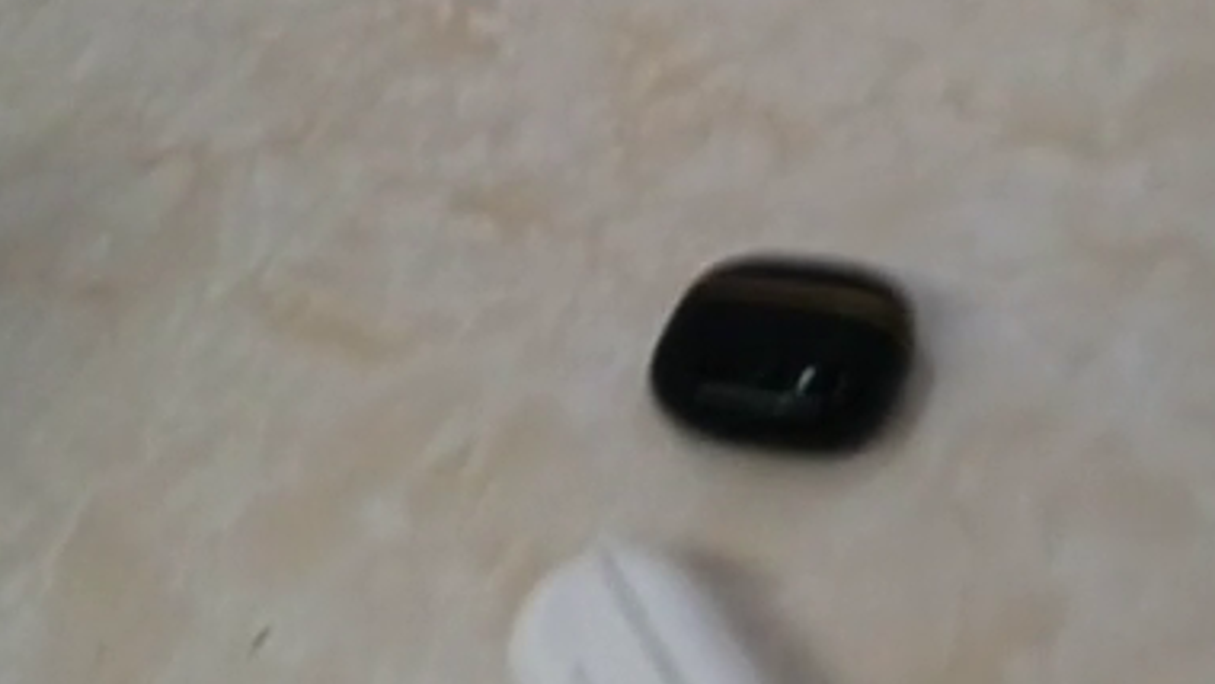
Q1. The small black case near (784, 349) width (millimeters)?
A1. 51 millimeters

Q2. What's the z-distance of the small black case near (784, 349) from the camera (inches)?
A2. 12.8 inches

